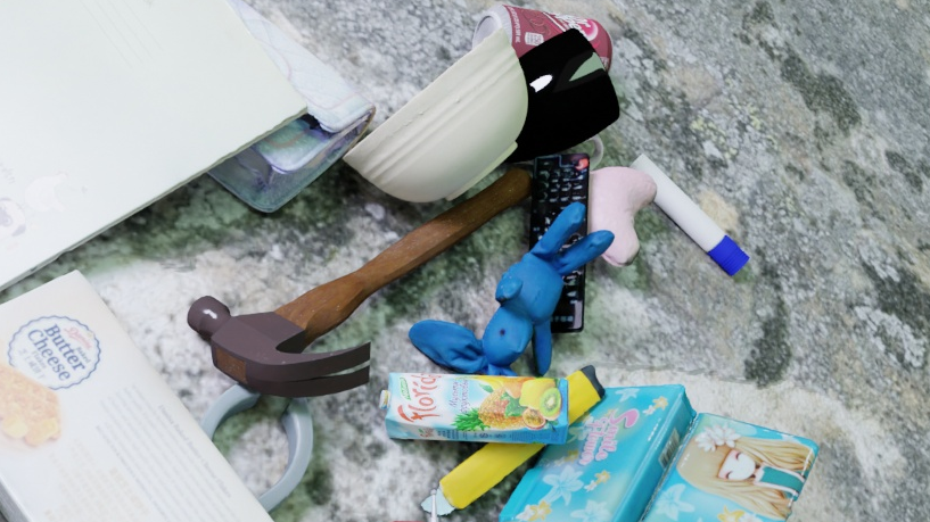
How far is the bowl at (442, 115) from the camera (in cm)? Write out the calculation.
Opposite edges: (369, 182), (518, 58)
Real size ~ 14.4 cm
Apparent size = sqrt((518 - 369)**2 + (182 - 58)**2) = 194 px
Focal length ~ 1040 px
Depth = focal length * real size / apparent size = 1040 * 14.4 / 194 = 77.2 cm
